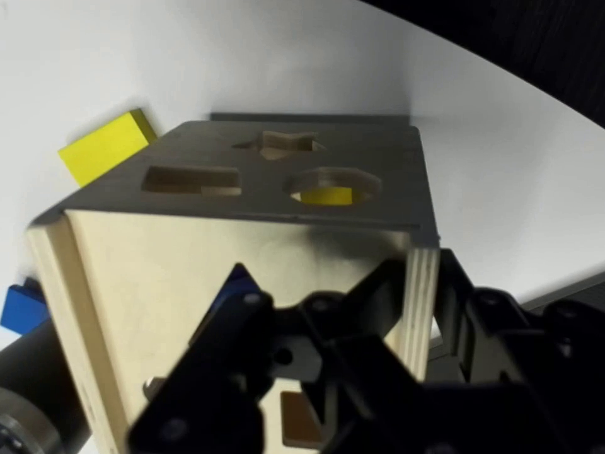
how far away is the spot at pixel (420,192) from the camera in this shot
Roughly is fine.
It's about 18 centimeters away.

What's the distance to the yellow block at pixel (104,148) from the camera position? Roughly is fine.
Approximately 30 centimeters.

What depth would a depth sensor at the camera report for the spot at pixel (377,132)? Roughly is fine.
I'd estimate 26 centimeters.

